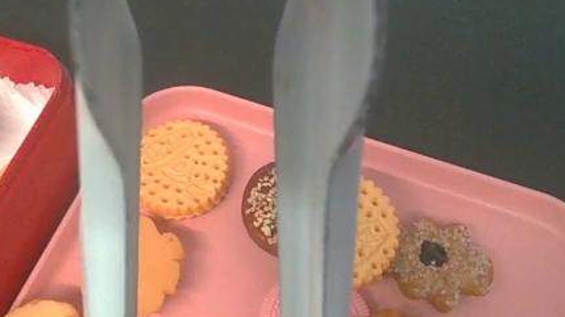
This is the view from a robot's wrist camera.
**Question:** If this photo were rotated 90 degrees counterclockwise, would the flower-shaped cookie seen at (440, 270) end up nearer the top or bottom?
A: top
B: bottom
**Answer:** A

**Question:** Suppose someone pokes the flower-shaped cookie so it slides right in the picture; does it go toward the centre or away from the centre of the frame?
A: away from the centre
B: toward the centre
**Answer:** A

